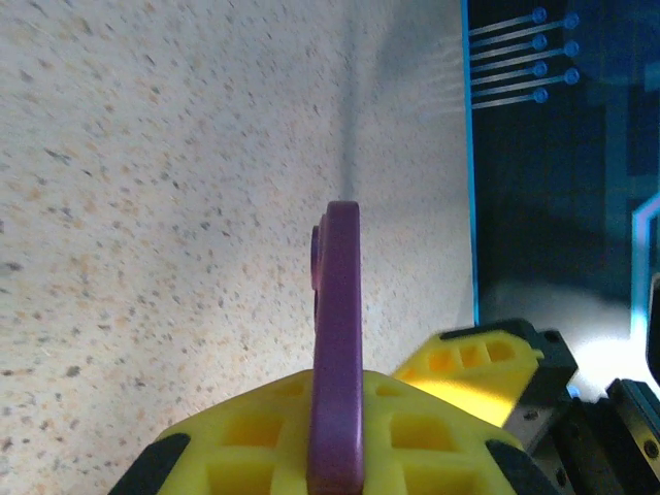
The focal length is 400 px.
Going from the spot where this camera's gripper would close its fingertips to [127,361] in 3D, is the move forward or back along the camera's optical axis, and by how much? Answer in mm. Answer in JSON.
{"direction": "forward", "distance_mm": 46}

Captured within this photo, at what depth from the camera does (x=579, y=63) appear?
54.9 centimetres

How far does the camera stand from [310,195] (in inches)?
9.28

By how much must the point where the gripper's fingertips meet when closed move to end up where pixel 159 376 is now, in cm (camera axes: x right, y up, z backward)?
(-6.5, -1.4, -5.6)

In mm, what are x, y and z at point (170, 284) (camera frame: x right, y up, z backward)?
(-61, -14, -154)

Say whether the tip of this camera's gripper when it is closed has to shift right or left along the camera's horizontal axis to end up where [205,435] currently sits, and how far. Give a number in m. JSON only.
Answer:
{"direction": "left", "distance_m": 0.022}

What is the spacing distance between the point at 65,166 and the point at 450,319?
44.8cm

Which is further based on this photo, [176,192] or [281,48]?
[281,48]

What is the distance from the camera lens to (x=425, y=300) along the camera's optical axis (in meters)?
0.41

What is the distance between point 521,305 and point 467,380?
0.53 m

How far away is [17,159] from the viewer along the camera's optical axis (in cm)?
11.1

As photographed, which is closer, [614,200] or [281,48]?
[281,48]

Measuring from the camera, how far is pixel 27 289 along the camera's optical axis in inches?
4.46

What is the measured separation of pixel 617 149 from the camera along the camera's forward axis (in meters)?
0.54

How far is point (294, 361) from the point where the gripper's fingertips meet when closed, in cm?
13.3

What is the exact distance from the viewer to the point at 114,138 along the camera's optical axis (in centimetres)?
13.5

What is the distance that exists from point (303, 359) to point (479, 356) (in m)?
0.10

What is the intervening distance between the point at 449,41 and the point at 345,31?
0.28m

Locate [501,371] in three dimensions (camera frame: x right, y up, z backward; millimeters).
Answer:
(67, -48, -155)

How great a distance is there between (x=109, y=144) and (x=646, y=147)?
0.63m

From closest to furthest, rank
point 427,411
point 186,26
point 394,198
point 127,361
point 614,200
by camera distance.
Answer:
point 427,411
point 127,361
point 186,26
point 394,198
point 614,200

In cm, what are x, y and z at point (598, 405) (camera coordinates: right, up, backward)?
(11.0, -6.5, -16.3)

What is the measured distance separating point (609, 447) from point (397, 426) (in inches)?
5.22

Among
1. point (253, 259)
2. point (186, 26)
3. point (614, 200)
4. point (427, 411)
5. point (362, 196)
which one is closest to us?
point (427, 411)

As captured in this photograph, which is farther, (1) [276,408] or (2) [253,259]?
(2) [253,259]

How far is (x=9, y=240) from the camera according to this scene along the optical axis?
0.11 meters

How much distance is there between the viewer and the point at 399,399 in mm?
75
